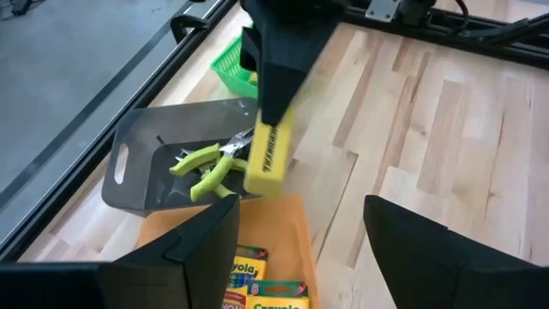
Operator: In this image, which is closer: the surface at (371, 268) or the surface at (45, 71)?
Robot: The surface at (371, 268).
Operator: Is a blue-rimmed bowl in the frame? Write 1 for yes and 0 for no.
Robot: 0
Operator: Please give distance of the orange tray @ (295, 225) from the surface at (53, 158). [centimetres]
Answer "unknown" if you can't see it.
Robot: 157.7 cm.
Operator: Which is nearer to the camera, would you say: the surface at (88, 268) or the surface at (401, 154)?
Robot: The surface at (88, 268).
